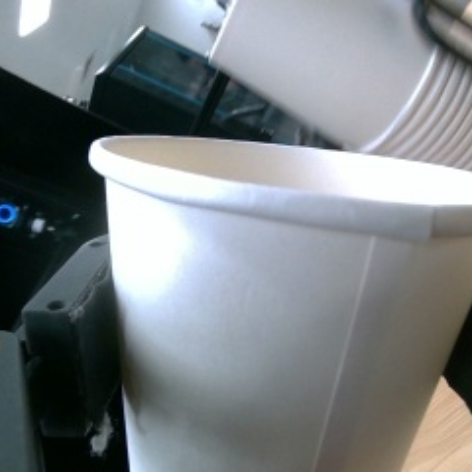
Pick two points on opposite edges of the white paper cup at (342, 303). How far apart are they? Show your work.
Actual size ≈ 5.7 cm
Edges: (118, 303), (471, 303)
Size in the image = 471 - 118 = 353 px
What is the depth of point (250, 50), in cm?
19.1
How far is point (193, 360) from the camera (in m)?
0.06
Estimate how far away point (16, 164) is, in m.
1.39
